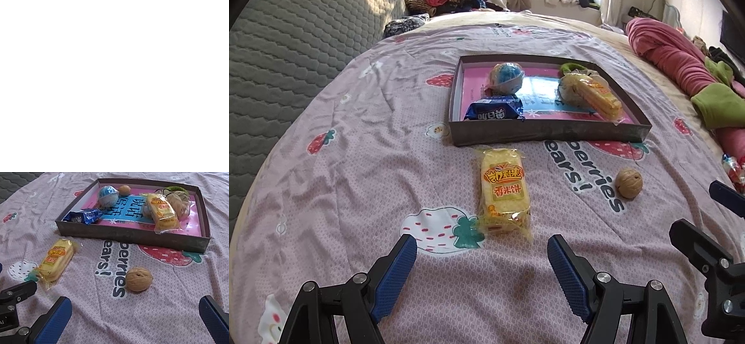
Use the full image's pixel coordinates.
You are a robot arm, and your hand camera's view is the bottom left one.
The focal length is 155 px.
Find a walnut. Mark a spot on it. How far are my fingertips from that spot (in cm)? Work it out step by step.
Where the fingertips would meet: at (137, 295), depth: about 12.9 cm
Walnut: at (139, 279), depth: about 19.1 cm
Forward = object depth - fingertip depth = 19.1 - 12.9 = 6.2 cm
Right of the fingertips: about 0.2 cm
Down from the fingertips: about -0.4 cm
Distance = sqrt(forward^2 + right^2 + down^2) = sqrt(6.2^2 + 0.2^2 + (-0.4)^2) = 6.2 cm
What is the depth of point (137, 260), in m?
0.245
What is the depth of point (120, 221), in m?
0.319
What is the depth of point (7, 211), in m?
0.377
